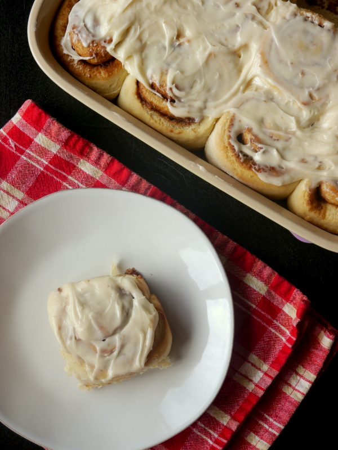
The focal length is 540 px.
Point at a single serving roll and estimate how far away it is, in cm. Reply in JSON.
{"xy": [110, 328], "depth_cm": 38.9}
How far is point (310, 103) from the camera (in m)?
0.381
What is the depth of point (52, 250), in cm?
42.8
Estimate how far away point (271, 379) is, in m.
0.424
